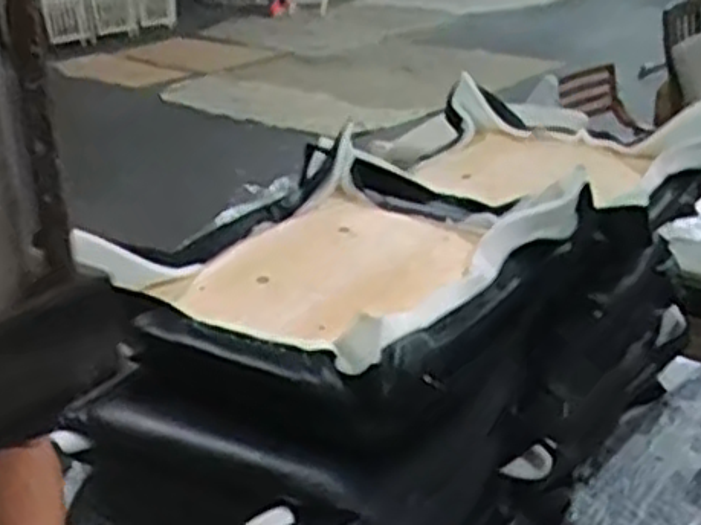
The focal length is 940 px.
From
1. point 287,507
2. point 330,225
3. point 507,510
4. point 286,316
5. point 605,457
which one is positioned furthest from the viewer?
point 605,457

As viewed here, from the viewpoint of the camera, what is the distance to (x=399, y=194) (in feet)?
4.552

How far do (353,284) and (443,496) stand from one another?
13.23 inches

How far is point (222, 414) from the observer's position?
108.6 centimetres

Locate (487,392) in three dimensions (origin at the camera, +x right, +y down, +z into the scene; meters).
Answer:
(0.186, 0.177, 1.268)

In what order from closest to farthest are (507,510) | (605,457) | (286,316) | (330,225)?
1. (286,316)
2. (330,225)
3. (507,510)
4. (605,457)

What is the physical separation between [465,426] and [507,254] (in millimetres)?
263

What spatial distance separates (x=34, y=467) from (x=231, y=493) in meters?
0.353

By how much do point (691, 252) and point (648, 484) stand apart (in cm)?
115.3

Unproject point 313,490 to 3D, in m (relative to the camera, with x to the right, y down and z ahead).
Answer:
(-0.039, 0.243, 0.998)

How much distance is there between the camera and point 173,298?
3.657 feet

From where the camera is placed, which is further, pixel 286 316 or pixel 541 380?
pixel 541 380

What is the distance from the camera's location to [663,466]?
151.6 cm

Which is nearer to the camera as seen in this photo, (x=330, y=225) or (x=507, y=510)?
(x=330, y=225)

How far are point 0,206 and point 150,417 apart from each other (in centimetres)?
95.0

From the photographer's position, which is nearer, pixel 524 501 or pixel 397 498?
pixel 397 498

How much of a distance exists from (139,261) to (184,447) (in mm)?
223

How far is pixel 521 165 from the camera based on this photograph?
5.449 feet

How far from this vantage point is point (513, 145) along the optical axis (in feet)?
5.439

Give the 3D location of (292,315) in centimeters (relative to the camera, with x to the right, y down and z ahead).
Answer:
(-7.0, 6.3, 112.2)

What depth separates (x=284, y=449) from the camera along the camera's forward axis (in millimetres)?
1061

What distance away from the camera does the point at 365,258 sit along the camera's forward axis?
4.040ft

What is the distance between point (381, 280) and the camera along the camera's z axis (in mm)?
1185
